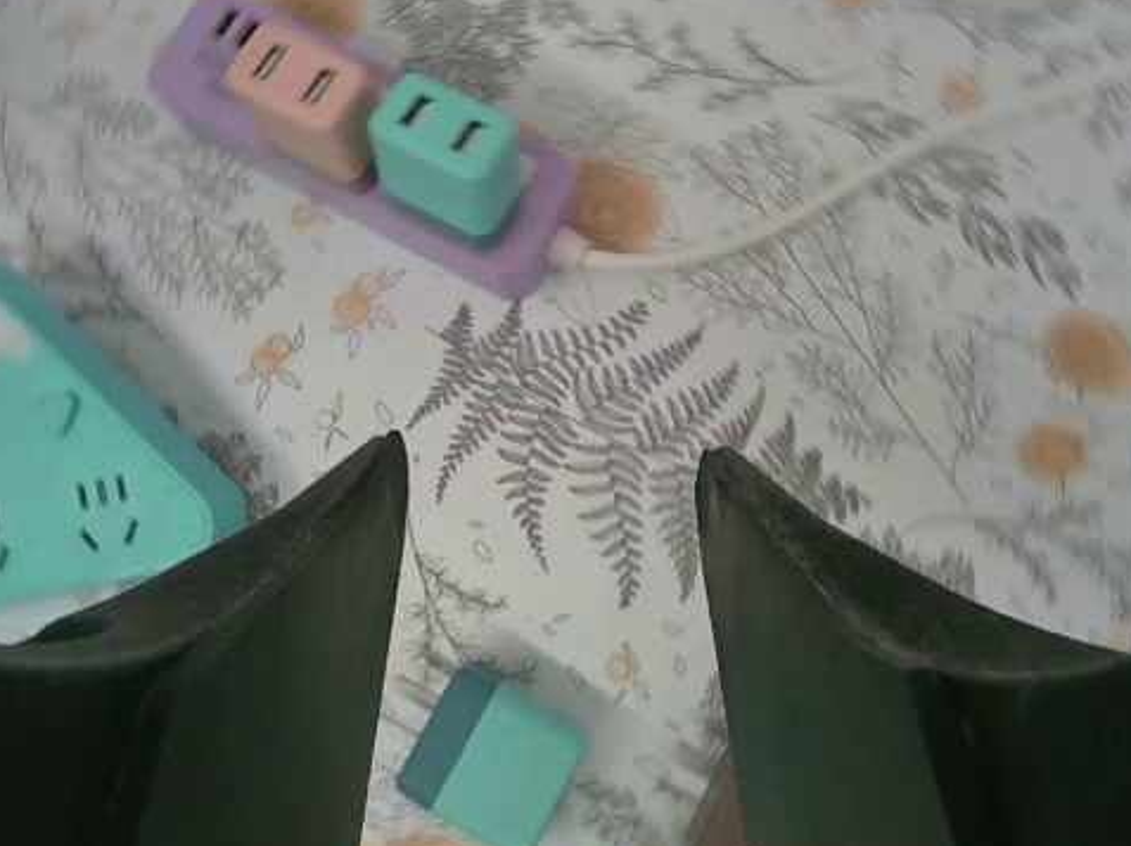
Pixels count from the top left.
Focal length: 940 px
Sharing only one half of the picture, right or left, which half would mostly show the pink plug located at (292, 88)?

left

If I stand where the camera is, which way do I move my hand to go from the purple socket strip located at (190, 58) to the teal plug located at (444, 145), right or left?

right

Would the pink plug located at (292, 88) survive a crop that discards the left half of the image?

no

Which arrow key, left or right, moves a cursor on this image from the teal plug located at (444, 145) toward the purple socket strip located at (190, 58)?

left

